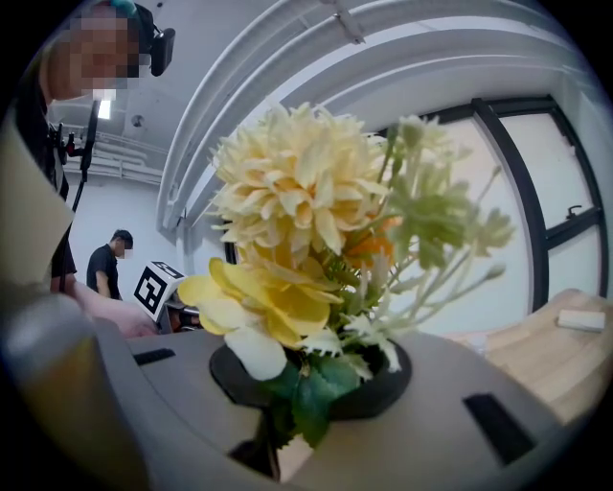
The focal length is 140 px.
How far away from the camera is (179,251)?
1664 millimetres

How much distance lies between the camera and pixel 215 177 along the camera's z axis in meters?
1.190

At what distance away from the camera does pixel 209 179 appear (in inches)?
47.41

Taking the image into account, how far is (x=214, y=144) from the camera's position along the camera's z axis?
0.803m

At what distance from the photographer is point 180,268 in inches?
63.86

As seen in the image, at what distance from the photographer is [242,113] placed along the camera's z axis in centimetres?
65.2

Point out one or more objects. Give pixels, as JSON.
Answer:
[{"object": "person", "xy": [111, 254]}]

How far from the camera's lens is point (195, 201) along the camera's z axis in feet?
4.839

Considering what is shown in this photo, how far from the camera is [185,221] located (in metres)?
1.799
